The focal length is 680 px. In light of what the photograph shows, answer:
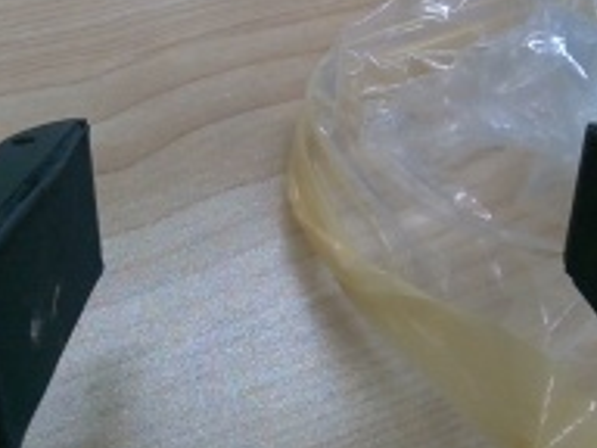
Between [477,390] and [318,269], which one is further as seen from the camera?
[318,269]

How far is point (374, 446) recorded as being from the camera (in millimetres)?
133

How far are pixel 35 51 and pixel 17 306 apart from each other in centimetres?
10.8

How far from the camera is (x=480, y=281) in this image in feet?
0.475

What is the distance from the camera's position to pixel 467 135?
0.537ft

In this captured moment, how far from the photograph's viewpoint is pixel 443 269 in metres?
0.146

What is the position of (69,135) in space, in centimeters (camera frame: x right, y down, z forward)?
(-3.3, -1.3, 9.6)

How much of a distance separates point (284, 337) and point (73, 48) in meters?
0.091

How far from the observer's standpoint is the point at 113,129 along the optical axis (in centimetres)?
15.9

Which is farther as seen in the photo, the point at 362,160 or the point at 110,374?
the point at 362,160

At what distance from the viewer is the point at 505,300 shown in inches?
5.63

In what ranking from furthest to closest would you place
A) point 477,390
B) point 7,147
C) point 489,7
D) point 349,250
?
point 489,7, point 349,250, point 477,390, point 7,147

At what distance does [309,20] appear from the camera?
186 millimetres

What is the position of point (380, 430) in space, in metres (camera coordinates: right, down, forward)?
(0.016, 0.040, 0.135)

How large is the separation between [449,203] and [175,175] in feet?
0.207

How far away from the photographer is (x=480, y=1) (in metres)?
0.189

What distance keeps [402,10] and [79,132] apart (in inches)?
4.44

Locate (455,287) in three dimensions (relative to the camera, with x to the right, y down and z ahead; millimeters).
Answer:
(33, 13, 143)

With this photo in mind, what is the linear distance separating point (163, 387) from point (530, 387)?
68 mm

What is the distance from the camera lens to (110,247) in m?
0.145

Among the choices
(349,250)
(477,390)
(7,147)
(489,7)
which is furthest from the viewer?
(489,7)

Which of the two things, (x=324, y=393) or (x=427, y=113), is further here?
(x=427, y=113)
